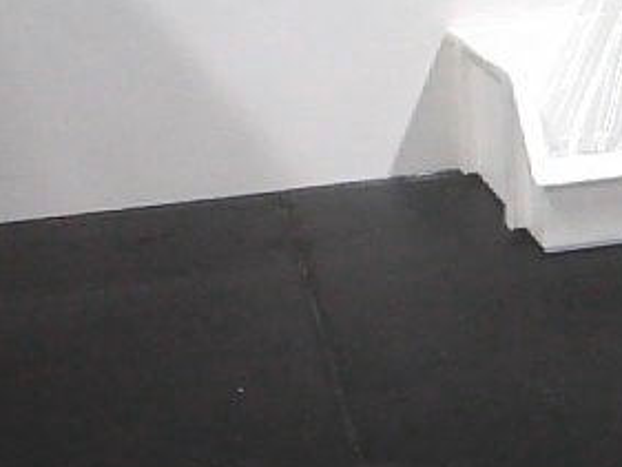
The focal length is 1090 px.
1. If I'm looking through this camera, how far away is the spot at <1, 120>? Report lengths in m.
approx. 0.834 m
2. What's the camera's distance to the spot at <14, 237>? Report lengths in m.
approx. 0.819 m
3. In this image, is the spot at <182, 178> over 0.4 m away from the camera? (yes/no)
yes
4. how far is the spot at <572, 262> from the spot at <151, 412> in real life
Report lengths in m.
approx. 0.284 m
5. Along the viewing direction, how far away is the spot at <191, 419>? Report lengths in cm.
approx. 53.3 cm
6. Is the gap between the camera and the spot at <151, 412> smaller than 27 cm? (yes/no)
no
